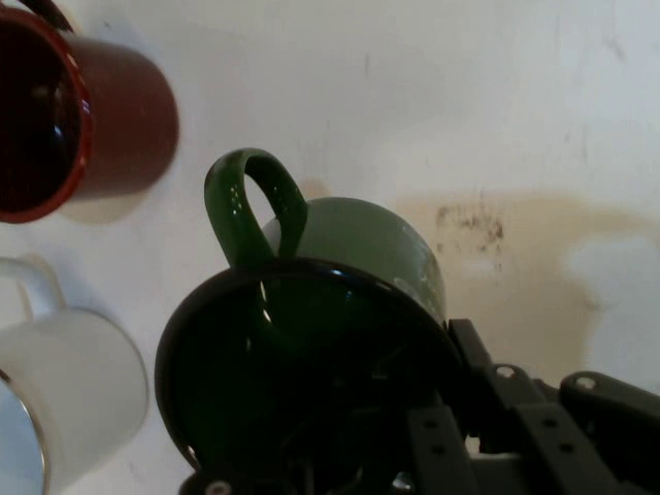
Depth of pixel (448,440) from the viewer?
a. 5.3 cm
b. 10.5 cm
Answer: b
the depth at pixel (185,156)?
a. 17.5 cm
b. 36.6 cm
Answer: b
how far past pixel (557,411) is pixel (613,127), depth-wise
a. 83.1 cm
b. 8.7 cm
c. 18.4 cm
d. 39.1 cm
Answer: c
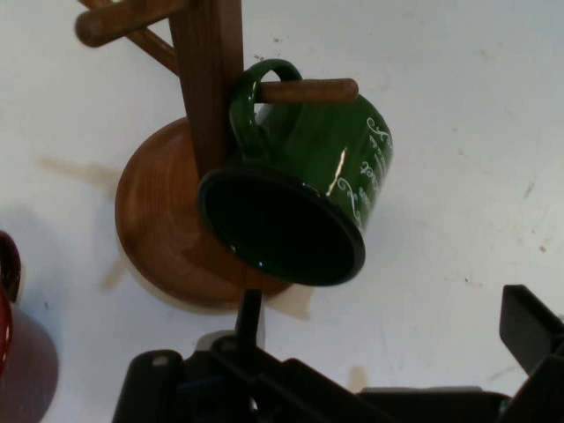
Depth of pixel (523,153) from the viewer?
a. 4.9 cm
b. 9.9 cm
c. 40.9 cm
d. 20.2 cm
Answer: c
the depth at pixel (110,330)?
a. 71.9 cm
b. 33.9 cm
c. 7.5 cm
d. 16.0 cm
Answer: b
how far past pixel (67,375) is pixel (507,19), depth-wise
a. 4.7 cm
b. 8.3 cm
c. 14.9 cm
Answer: c
